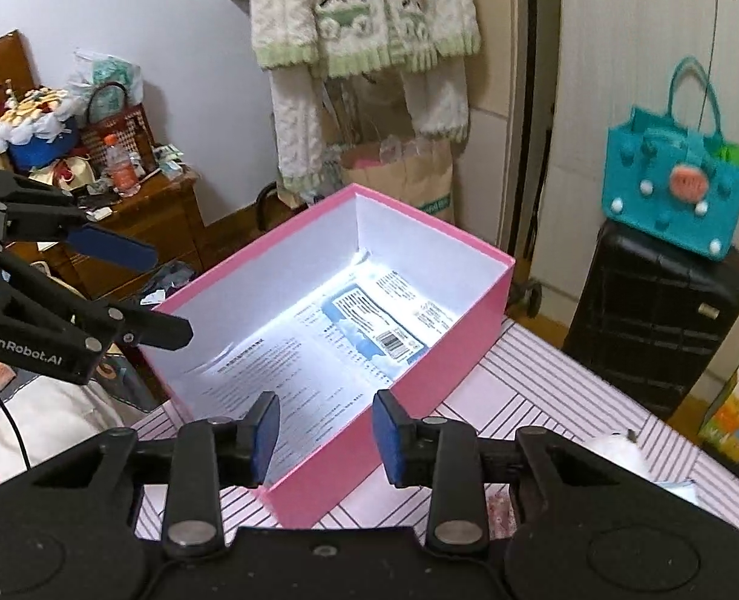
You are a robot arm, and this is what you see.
What's the depth to the point at (699, 259)? Round it.
=> Roughly 72 cm.
What depth does the camera see the point at (176, 420) at? Round it.
=> I'd say 40 cm.
What's the z-distance of the point at (339, 551) from the camera? Round it.
=> Estimated at 5 cm.
How far do you reckon the point at (176, 420) is from the point at (305, 176)? Round it.
=> It comes to 81 cm.
I want the one farther from the camera, the point at (365, 208) or the point at (144, 157).
=> Probably the point at (144, 157).
From where this photo was taken, how far away is the point at (418, 194)? Round it.
=> Looks like 123 cm.
